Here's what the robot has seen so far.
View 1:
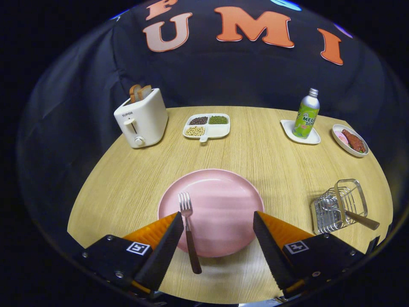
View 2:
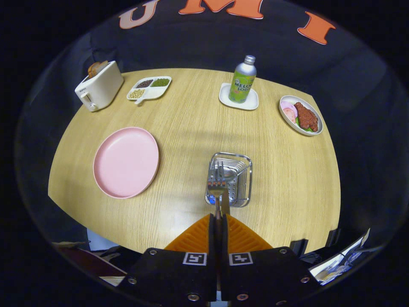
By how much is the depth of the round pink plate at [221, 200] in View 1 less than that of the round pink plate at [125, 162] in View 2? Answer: 59 mm
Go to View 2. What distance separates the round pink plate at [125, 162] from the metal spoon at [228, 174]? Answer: roughly 262 mm
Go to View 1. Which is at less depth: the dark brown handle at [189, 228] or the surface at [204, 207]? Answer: the dark brown handle at [189, 228]
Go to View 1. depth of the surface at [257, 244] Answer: roughly 182 mm
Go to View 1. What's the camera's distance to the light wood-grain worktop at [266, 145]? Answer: roughly 383 mm
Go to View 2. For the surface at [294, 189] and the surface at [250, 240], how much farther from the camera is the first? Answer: roughly 212 mm
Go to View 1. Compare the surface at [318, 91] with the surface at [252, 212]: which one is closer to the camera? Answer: the surface at [252, 212]
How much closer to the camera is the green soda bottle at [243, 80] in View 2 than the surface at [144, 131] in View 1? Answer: 74 mm
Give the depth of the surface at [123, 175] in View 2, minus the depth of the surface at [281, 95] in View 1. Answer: -267 mm
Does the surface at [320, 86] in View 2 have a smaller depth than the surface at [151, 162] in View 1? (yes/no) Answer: no
